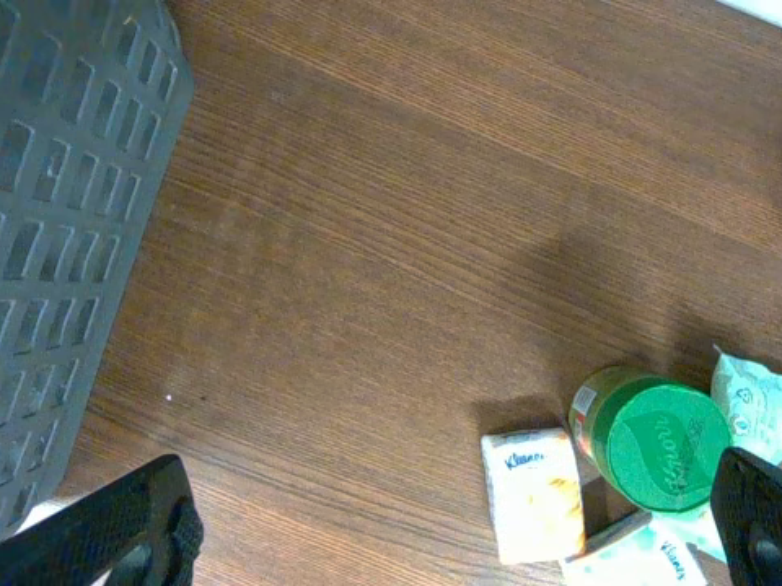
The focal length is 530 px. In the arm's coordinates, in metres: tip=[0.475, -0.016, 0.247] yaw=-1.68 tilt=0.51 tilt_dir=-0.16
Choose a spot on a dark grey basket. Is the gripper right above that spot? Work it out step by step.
Dark grey basket: pixel (65, 82)
Where the gripper would land: (443, 367)
Gap right in the image ≈ -0.162 m
Gap up in the image ≈ 0.129 m
Image right, in the arm's axes = (cos(yaw), sin(yaw)) = (cos(-1.68), sin(-1.68)) = (-0.109, -0.994)
Image up, in the arm's axes = (-sin(yaw), cos(yaw)) = (0.994, -0.109)
Move = gap right × image right + gap up × image up = -0.162 × (-0.109, -0.994) + 0.129 × (0.994, -0.109) = (0.146, 0.147) m
Goal = tip + move = (0.475, -0.016) + (0.146, 0.147) = (0.621, 0.131) m
Length of the move = √(0.146² + 0.147²) = 0.207 m
Lined up (within 0.02 m)? 0.207 ≥ 0.02, so no
